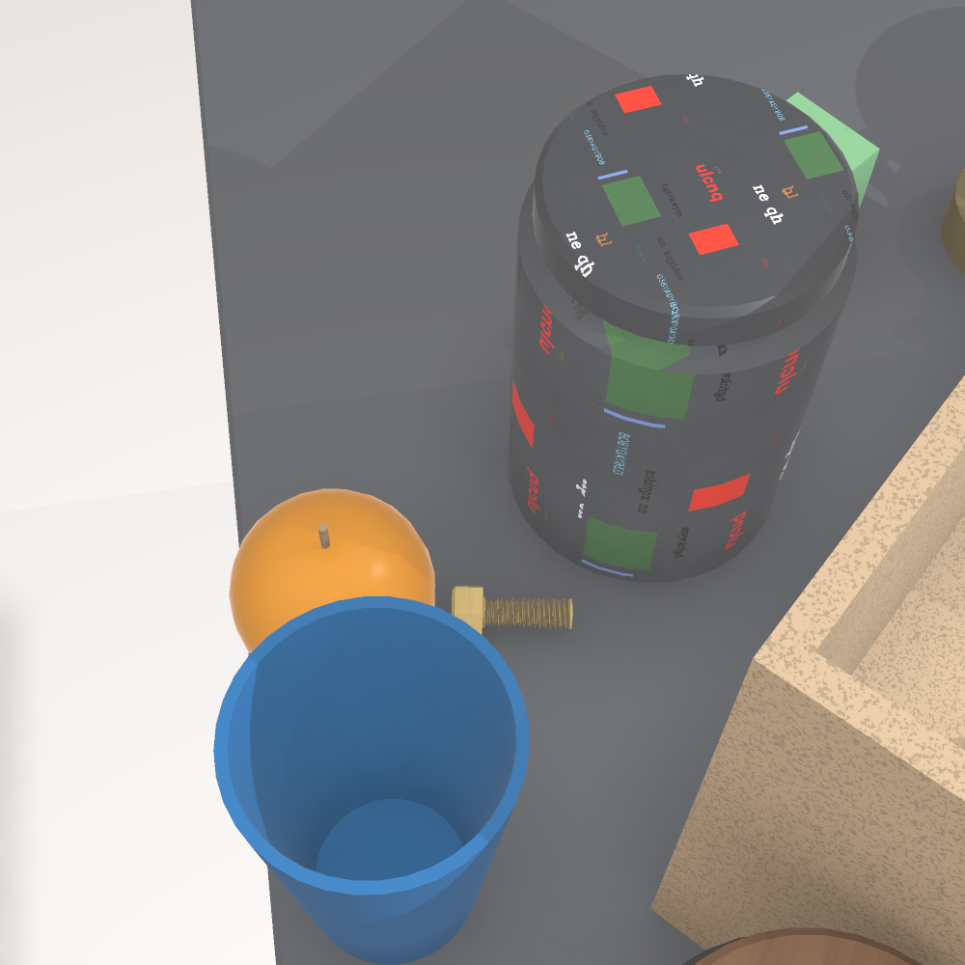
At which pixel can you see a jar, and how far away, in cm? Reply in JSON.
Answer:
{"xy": [672, 319], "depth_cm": 35.1}

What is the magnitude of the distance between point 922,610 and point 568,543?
4.46 inches

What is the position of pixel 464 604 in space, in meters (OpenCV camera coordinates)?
(-0.005, 0.037, 0.444)

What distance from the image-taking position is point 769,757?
0.957ft

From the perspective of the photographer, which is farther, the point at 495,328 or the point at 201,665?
the point at 201,665

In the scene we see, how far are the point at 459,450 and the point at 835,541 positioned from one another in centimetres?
12.7

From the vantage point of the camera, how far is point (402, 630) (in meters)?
0.348

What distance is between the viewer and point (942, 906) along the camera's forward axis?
289mm

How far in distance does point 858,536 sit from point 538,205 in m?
0.131

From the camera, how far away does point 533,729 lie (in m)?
0.440

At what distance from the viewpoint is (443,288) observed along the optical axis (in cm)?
52.7

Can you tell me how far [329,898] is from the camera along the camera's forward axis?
1.037 ft

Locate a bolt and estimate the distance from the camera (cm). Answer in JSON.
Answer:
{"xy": [508, 611], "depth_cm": 44.8}

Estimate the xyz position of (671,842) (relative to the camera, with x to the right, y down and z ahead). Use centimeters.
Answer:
(5.5, 10.4, 42.2)

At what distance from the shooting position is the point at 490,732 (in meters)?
0.354

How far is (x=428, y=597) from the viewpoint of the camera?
42.3cm

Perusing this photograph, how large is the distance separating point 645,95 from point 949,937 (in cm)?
22.0

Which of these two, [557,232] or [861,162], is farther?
[861,162]
